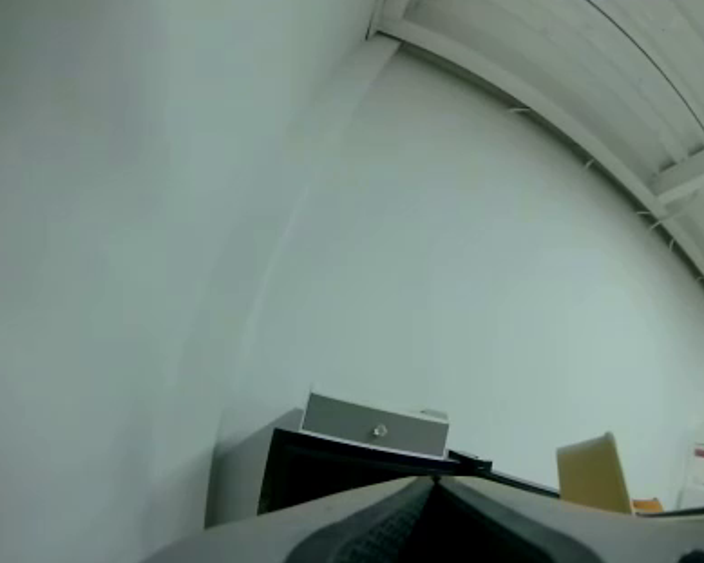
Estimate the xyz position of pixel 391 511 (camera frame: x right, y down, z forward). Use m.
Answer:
(0.008, 0.071, 0.066)

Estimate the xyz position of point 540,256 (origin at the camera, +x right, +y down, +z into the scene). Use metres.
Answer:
(0.780, -0.139, 0.986)

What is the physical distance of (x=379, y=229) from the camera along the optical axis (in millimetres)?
913

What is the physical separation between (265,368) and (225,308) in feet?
0.62

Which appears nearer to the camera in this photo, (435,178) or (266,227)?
(266,227)

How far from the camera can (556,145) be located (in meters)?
1.26

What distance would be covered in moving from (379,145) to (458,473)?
1084 millimetres

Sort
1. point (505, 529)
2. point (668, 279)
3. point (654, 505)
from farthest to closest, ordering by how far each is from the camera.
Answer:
point (668, 279), point (654, 505), point (505, 529)

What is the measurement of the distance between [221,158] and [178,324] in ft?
1.33

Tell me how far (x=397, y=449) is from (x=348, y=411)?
0.10m

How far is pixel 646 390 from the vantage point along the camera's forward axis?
2.775 feet

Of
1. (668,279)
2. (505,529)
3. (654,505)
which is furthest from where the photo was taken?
(668,279)

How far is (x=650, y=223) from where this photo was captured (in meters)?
1.23

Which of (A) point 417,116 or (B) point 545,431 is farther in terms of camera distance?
(A) point 417,116

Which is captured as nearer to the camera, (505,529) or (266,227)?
(505,529)

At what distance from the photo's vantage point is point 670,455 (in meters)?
0.71

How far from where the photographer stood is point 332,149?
980mm

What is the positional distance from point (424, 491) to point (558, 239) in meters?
1.35

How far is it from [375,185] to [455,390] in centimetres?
75.0

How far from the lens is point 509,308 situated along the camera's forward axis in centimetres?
88.7

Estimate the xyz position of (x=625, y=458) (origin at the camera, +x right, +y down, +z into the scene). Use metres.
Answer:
(1.314, 0.845, 0.715)

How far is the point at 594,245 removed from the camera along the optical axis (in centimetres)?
107.2

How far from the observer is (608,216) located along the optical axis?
1.17 m
